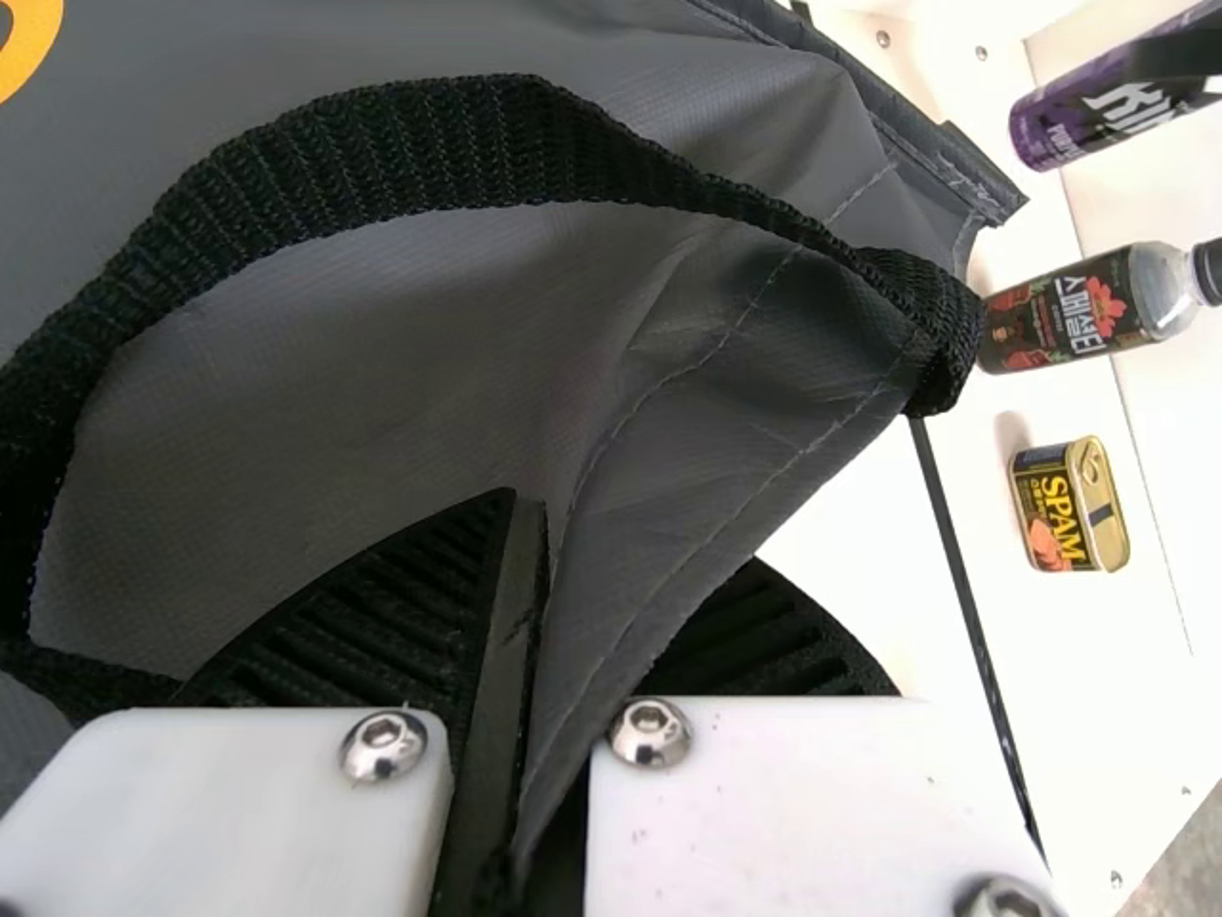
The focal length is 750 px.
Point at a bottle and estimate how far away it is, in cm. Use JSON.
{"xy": [1127, 297], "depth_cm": 46.0}
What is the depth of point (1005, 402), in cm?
56.9
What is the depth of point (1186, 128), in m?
0.59
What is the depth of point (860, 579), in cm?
45.8
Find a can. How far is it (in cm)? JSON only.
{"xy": [1062, 486], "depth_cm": 52.8}
